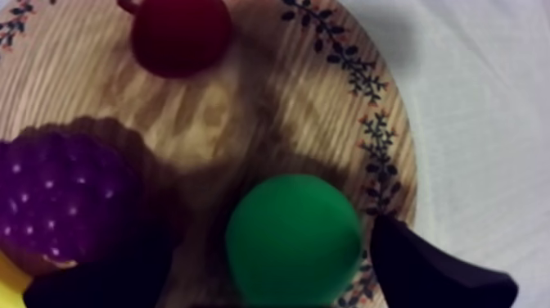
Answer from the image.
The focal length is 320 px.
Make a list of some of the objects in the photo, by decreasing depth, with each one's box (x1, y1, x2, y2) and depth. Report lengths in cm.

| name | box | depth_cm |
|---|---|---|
| round wooden plate | [0, 0, 417, 307] | 15.0 |
| green ball | [226, 174, 362, 306] | 12.4 |
| purple toy grapes | [0, 133, 142, 263] | 11.1 |

